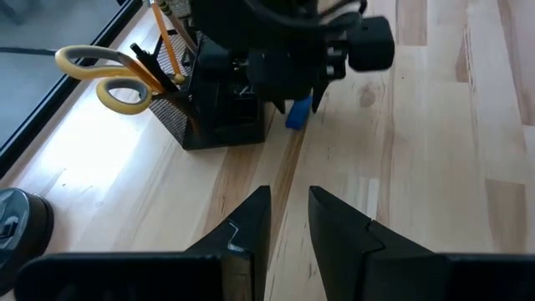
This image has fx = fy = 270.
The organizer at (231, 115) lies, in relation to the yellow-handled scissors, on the right side of it in the image.
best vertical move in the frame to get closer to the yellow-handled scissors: up
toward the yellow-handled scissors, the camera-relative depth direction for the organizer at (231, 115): closer
